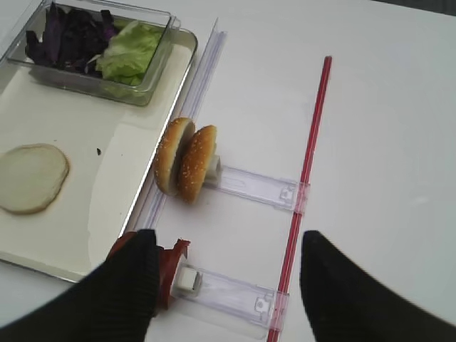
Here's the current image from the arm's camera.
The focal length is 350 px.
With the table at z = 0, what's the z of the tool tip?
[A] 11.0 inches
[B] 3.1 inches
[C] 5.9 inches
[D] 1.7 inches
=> [A] 11.0 inches
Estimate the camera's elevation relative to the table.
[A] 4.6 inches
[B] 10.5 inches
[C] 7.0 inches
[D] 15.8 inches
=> [D] 15.8 inches
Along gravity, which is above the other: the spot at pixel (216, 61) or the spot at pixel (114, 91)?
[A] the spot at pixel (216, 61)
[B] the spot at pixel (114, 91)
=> [B] the spot at pixel (114, 91)
